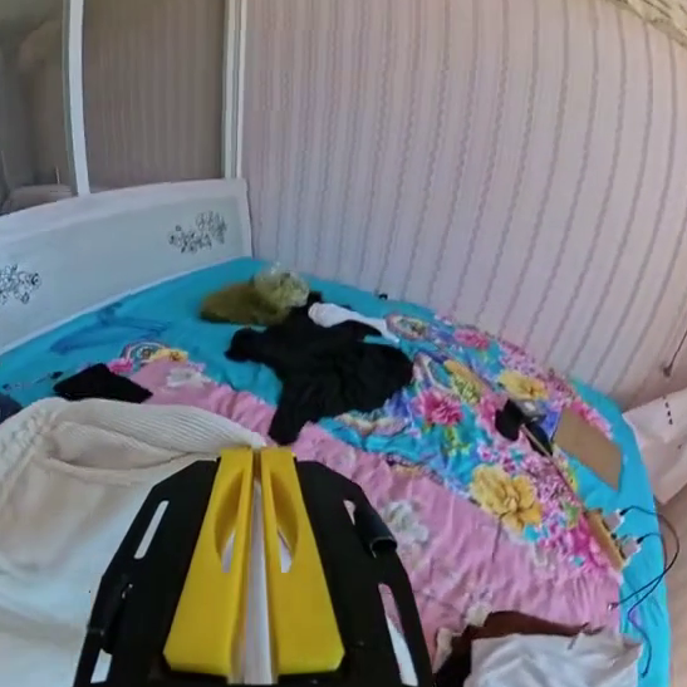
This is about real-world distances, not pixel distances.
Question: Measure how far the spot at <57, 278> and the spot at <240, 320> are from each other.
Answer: They're about 0.831 metres apart.

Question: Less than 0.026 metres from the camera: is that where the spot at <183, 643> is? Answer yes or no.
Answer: no

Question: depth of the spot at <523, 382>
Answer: About 1.568 metres from the camera.

